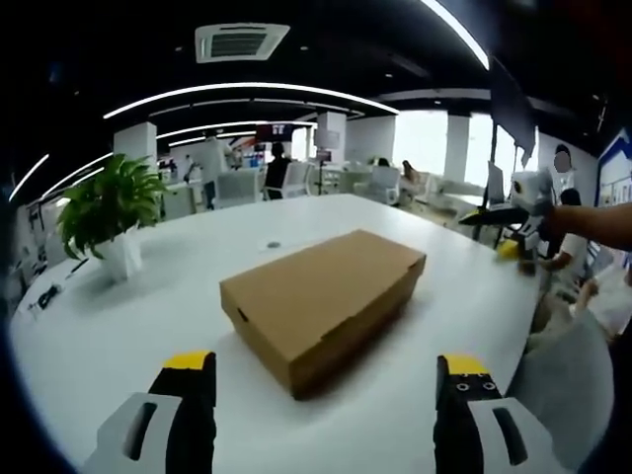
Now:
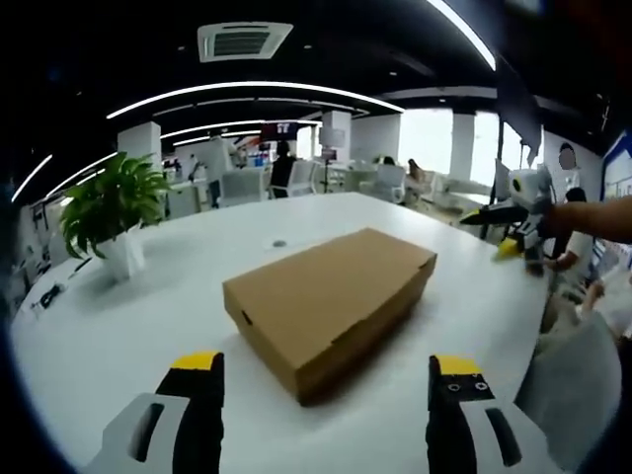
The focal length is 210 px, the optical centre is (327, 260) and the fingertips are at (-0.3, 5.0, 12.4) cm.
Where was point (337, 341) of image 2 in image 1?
[326, 336]
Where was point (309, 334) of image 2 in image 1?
[301, 331]
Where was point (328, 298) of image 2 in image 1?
[320, 297]
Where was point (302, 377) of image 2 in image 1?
[296, 370]
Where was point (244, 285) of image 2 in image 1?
[240, 285]
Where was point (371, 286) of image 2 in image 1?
[362, 286]
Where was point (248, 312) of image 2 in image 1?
[244, 310]
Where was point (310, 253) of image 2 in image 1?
[303, 254]
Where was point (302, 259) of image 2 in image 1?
[296, 260]
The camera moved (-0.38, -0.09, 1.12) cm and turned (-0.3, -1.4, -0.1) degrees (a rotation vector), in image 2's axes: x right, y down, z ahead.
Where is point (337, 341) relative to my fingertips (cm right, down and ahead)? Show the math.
In image 1: (326, 336)
Lens distortion: small
With the camera's turn undone = (326, 336) rotated by (0.3, 1.4, 0.1) degrees = (331, 335)
Parallax in x = 331 - 337 = -6 px, too small to triangulate
Depth by eye ≈ 17.5 cm
Right of the camera ≈ 0.9 cm
Down from the camera ≈ 7.1 cm
Offset = (right, down, depth) - fingertips = (0.9, 7.1, 17.5) - (-0.3, 5.0, 12.4) = (1.2, 2.1, 5.1) cm
Would closing now pinch that exact spot? no
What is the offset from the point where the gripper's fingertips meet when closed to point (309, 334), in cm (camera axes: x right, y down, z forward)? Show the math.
In image 1: (301, 331)
Lens distortion: small
With the camera's turn undone = (301, 331) rotated by (0.3, 1.4, 0.1) degrees = (306, 330)
Parallax in y = 330 - 334 = -4 px, too small to triangulate
Depth by eye ≈ 17.7 cm
Right of the camera ≈ -1.6 cm
Down from the camera ≈ 6.5 cm
Offset = (right, down, depth) - fingertips = (-1.6, 6.5, 17.7) - (-0.3, 5.0, 12.4) = (-1.3, 1.5, 5.3) cm
Would closing now pinch that exact spot? no
